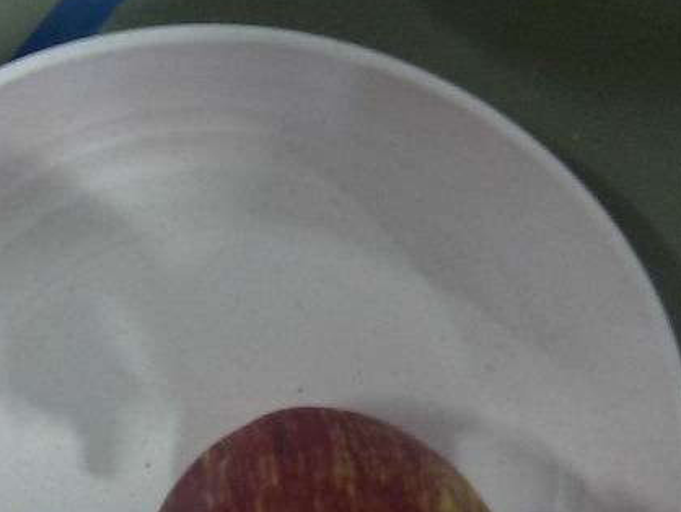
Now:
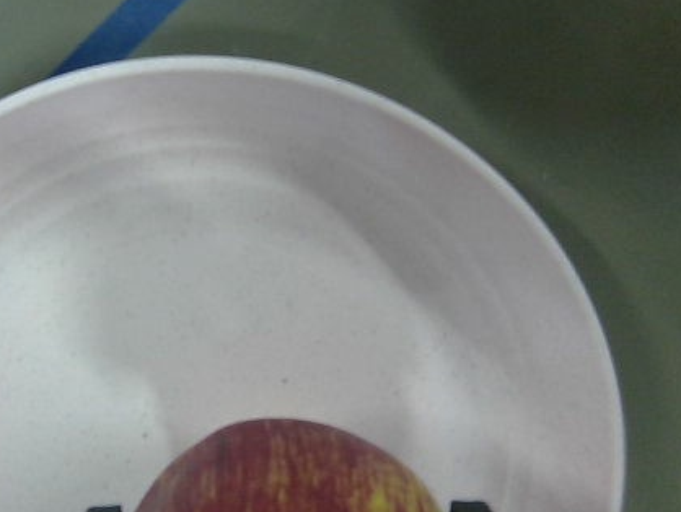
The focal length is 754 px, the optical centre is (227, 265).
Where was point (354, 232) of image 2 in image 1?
[365, 216]
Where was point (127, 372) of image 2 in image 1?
[122, 395]
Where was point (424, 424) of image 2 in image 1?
[460, 425]
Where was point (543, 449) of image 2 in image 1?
[598, 443]
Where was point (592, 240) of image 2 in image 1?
[633, 203]
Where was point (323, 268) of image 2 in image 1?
[333, 259]
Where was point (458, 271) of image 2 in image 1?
[487, 251]
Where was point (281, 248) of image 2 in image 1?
[283, 241]
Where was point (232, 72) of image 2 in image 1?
[211, 42]
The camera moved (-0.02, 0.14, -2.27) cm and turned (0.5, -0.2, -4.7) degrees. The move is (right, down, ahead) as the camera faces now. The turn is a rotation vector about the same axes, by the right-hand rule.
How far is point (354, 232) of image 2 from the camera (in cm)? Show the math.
Same point in image 1: (365, 216)
Lens distortion: small
With the camera's turn undone = (365, 216) rotated by (-0.5, 0.2, 4.7) degrees = (371, 234)
Shift in x = 371 - 354 = 17 px
Pixels from centre = 371 - 227 = 144 px
Depth = (focal length * move right - pixels from centre * move ahead) / shift = (754 * (-0.02) - 144 * (-2.27)) / 17 = (-15.08 - (-326.88)) / 17 = 311.8 / 17 = 18.3 cm
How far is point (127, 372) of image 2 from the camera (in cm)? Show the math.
Same point in image 1: (122, 395)
Lens distortion: small
With the camera's turn undone = (122, 395) rotated by (-0.5, 0.2, 4.7) degrees = (114, 393)
Shift in y = 393 - 372 = 21 px
Pixels from centre = 393 - 265 = 128 px
Depth = (focal length * move down - pixels from centre * move ahead) / shift = (754 * 0.14 - 128 * (-2.27)) / 21 = (105.56 - (-290.56)) / 21 = 396.12 / 21 = 18.9 cm
